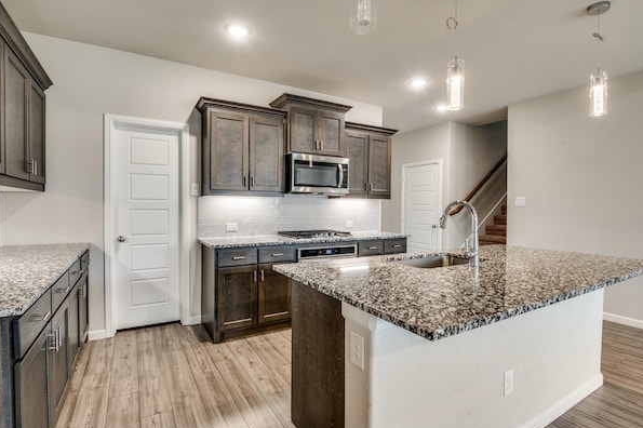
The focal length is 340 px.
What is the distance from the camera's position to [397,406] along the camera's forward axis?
132 centimetres

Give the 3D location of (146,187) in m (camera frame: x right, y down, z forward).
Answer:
(-1.77, -0.27, 3.38)

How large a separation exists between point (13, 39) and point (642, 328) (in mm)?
5880

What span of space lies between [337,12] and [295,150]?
1439 millimetres

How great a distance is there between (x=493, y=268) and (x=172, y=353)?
2555 millimetres

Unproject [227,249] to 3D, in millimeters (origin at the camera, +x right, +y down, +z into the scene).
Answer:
(-849, 315, 3036)

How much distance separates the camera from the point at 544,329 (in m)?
1.87

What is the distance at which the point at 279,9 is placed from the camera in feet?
8.13

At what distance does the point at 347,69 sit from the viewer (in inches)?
140

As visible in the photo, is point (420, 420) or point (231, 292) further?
point (231, 292)

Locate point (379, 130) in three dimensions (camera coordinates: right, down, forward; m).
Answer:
(0.74, -1.07, 4.34)

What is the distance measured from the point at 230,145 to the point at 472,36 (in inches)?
93.0

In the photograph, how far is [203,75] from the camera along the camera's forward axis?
3.55m

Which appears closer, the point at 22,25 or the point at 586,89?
the point at 22,25

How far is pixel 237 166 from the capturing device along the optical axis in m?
3.37

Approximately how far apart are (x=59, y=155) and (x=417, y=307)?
10.9 ft

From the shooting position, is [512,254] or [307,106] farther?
[307,106]

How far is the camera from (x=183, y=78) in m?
3.45

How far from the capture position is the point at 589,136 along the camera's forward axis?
3.92 m

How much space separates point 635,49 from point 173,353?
487 centimetres

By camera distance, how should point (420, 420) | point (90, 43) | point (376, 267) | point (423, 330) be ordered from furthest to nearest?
point (90, 43) > point (376, 267) > point (420, 420) > point (423, 330)

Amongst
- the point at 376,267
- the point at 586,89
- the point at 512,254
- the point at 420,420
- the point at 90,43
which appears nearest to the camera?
the point at 420,420

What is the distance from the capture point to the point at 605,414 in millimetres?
2060
